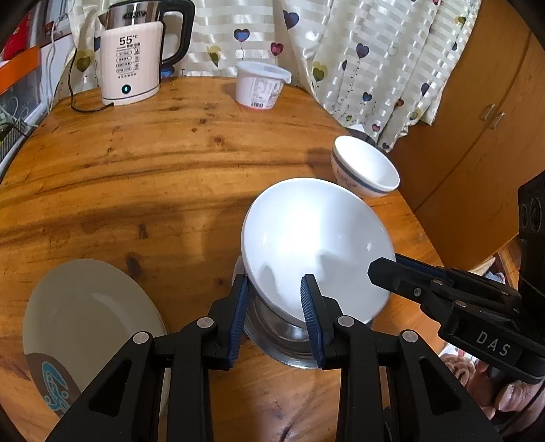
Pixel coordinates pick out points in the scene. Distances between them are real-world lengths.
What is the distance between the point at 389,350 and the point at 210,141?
0.331 metres

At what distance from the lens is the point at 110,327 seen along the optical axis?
0.379 feet

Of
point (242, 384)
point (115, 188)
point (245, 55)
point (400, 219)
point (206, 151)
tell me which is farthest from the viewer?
point (245, 55)

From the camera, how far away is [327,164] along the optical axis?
353mm

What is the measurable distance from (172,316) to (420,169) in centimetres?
109.3

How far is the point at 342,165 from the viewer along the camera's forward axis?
264 millimetres

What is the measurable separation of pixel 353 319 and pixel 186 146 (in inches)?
11.89

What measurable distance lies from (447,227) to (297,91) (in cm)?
85.4

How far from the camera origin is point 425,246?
30.8 centimetres

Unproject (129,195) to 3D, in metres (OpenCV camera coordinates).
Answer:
(-0.168, -0.031, 0.213)

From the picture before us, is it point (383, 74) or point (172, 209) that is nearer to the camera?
point (172, 209)

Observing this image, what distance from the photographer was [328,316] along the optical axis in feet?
0.269

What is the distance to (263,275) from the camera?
0.421ft

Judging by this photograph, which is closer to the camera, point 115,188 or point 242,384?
point 242,384

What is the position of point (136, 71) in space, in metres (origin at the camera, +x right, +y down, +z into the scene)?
(-0.268, -0.298, 0.287)

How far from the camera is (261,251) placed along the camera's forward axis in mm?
141

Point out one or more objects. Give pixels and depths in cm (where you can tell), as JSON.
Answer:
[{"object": "steel bowl", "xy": [277, 331]}, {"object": "round wooden table", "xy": [151, 173], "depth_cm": 24.0}, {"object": "wooden cupboard", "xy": [488, 133]}, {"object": "large white bowl", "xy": [319, 243], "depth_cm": 17.9}, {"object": "blue band", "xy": [356, 178]}, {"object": "white lidded tub", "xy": [260, 85], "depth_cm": 36.2}]

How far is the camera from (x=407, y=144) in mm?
861
